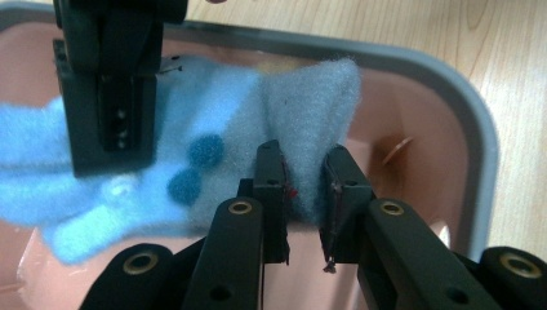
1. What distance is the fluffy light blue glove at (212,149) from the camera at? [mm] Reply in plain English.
The depth of the fluffy light blue glove at (212,149) is 113 mm.
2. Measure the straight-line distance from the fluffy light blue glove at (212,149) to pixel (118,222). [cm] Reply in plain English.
The distance of the fluffy light blue glove at (212,149) from pixel (118,222) is about 4.3 cm.
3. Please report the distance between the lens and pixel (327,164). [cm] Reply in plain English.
Pixel (327,164) appears at a camera distance of 9.1 cm.
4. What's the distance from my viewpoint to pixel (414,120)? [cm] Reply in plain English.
Pixel (414,120) sits 12.9 cm from the camera.
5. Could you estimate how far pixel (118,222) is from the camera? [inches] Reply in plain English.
In this image, the depth of pixel (118,222) is roughly 3.9 in.
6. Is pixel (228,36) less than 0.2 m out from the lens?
Yes
